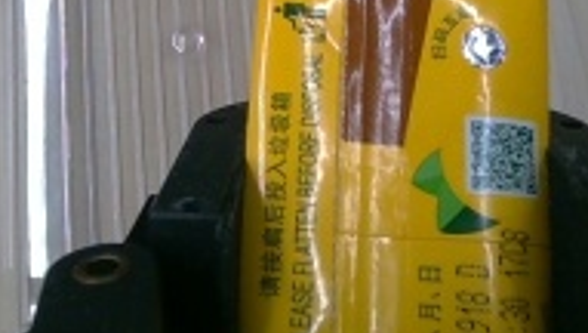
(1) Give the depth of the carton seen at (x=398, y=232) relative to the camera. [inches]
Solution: about 2.9 inches
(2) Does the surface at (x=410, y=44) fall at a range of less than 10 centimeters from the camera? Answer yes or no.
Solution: yes
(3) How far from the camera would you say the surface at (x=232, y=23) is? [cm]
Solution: about 30.2 centimeters
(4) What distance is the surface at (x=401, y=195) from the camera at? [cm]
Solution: about 7.3 centimeters
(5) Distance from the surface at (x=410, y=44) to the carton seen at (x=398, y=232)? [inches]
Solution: about 0.8 inches
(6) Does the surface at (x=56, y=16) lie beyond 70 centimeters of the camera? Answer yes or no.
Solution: no
